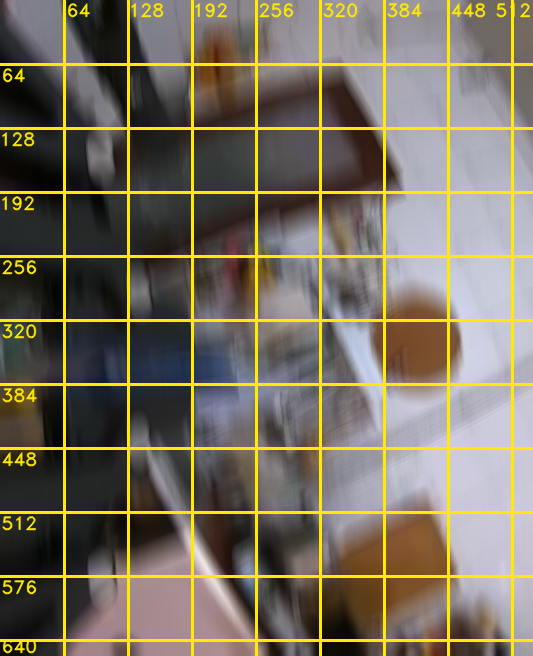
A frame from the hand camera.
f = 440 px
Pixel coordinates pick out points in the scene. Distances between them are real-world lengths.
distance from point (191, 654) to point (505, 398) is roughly 151 cm
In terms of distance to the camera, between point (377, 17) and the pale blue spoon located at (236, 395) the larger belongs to point (377, 17).
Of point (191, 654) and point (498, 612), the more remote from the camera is point (498, 612).
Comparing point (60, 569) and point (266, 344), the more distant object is point (266, 344).
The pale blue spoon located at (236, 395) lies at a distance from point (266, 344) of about 138 cm.
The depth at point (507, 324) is 163 cm.
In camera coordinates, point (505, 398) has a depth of 159 cm.
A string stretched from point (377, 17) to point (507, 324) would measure 159 cm.
